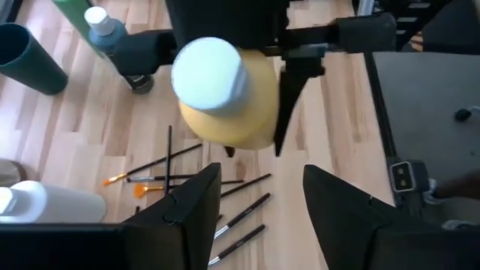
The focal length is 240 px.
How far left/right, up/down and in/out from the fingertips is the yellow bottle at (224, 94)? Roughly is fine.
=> Left 2 cm, up 4 cm and back 1 cm
